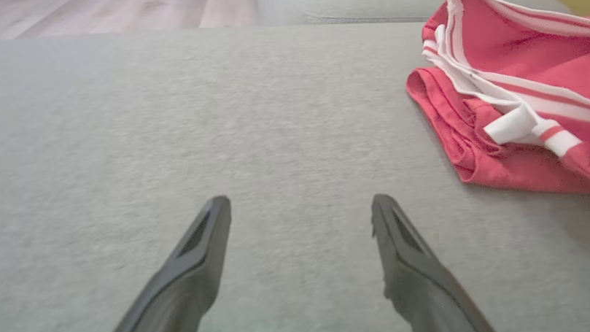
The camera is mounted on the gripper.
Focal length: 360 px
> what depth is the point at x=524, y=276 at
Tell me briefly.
About 148 mm.
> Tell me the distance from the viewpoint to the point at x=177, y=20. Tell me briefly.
It's 1605 mm away.
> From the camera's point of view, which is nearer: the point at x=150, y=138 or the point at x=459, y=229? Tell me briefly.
Pretty sure it's the point at x=459, y=229.
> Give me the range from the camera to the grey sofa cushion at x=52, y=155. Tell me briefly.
Estimated at 199 mm.
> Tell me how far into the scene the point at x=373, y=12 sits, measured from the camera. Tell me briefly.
Maybe 595 mm.
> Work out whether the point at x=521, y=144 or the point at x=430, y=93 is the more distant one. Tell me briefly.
The farther one is the point at x=430, y=93.
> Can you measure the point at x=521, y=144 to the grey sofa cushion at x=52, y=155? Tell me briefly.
roughly 248 mm
